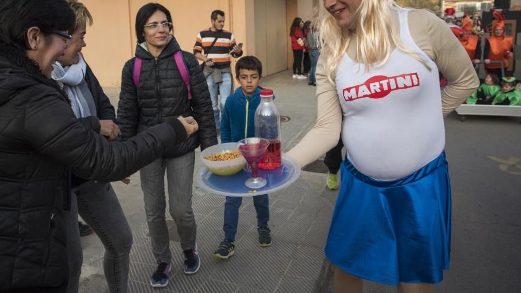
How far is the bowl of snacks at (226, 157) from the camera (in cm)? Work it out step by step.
Opposite edges: (201, 159), (245, 159)
True size ≈ 22.2 cm
Apparent size = 245 - 201 = 44 px
Focal length ≈ 400 px
Depth = focal length * true size / apparent size = 400 * 22.2 / 44 = 201.8 cm
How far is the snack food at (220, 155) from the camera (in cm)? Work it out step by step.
Opposite edges: (205, 158), (241, 153)
True size ≈ 19.7 cm
Apparent size = sqrt((241 - 205)^2 + (158 - 153)^2) = 36 px
Depth = focal length * true size / apparent size = 400 * 19.7 / 36 = 218.9 cm
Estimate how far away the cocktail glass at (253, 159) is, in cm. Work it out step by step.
Opposite edges: (253, 137), (253, 189)
True size ≈ 25.4 cm
Apparent size = 189 - 137 = 52 px
Depth = focal length * true size / apparent size = 400 * 25.4 / 52 = 195.4 cm
